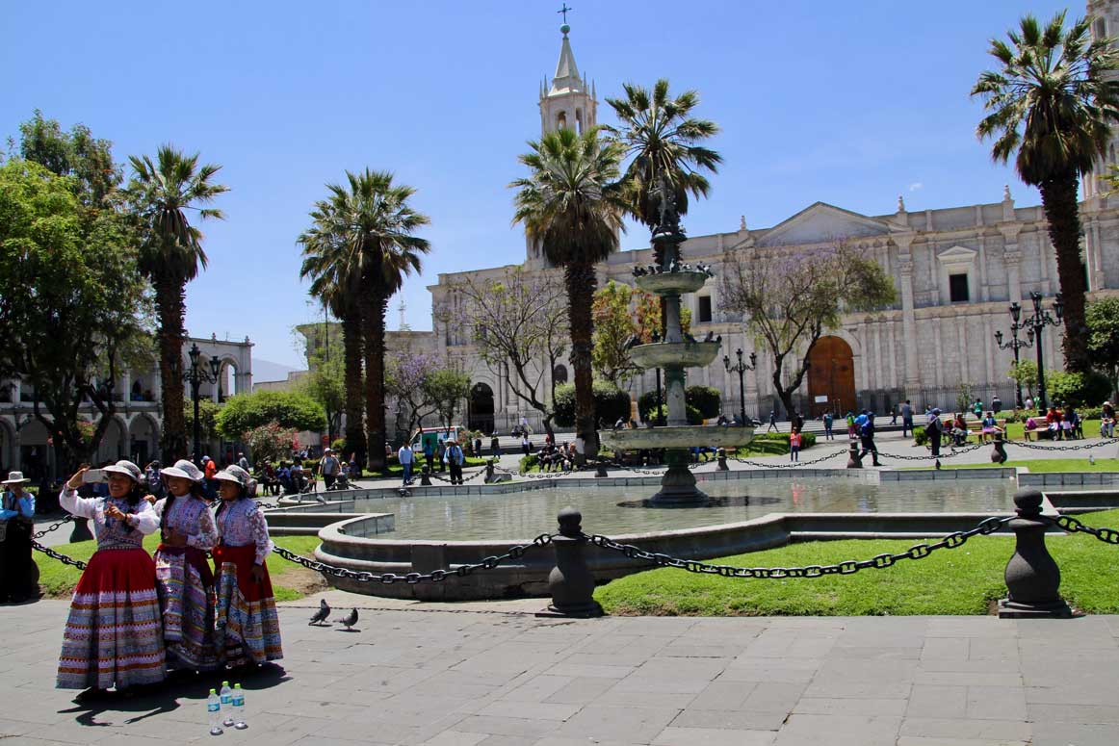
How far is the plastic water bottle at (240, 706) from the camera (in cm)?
527.7
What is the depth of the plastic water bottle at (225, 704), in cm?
531.6
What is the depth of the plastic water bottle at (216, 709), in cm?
516.0
